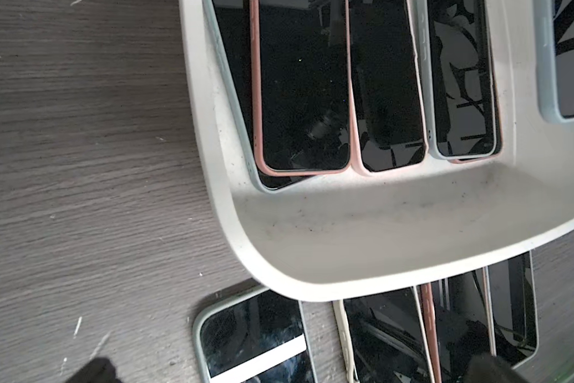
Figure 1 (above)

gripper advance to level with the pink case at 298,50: 194 millimeters
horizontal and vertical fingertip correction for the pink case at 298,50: 8 millimeters to the right and 42 millimeters up
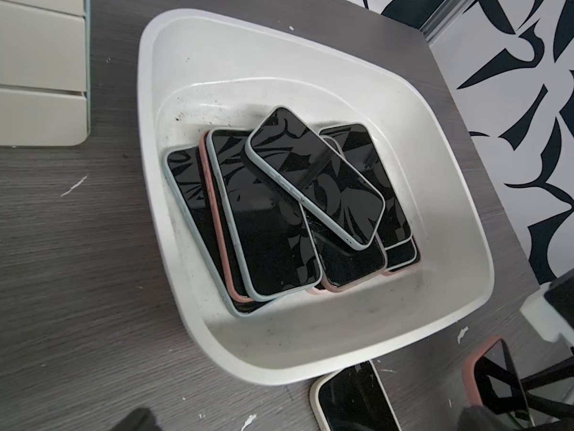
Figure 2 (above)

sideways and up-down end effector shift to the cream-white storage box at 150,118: 96 millimeters to the left and 64 millimeters up
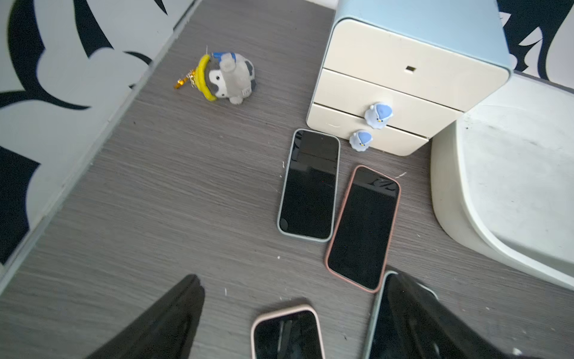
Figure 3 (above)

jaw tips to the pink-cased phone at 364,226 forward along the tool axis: 153 millimeters
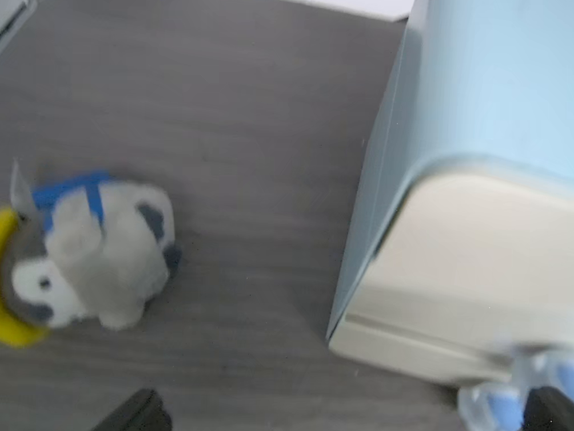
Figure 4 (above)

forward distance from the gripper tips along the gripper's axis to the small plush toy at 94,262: 70 millimeters
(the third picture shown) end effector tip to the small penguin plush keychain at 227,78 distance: 265 millimeters
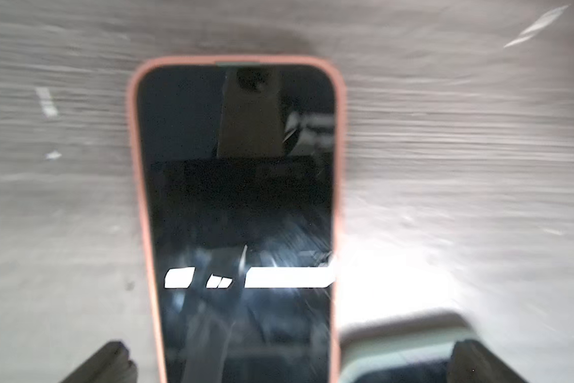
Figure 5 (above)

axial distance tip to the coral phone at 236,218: 44 millimeters
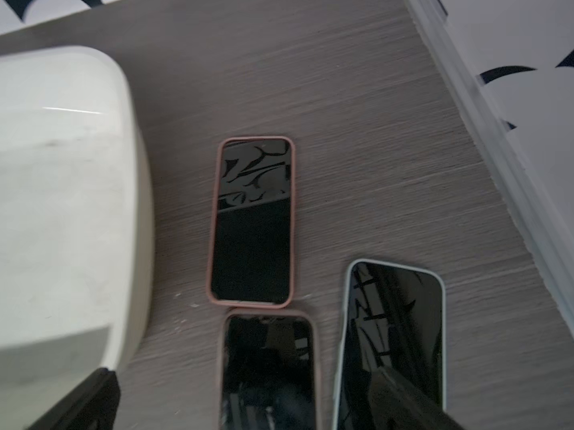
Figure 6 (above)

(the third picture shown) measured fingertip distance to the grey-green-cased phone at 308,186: 192 millimeters
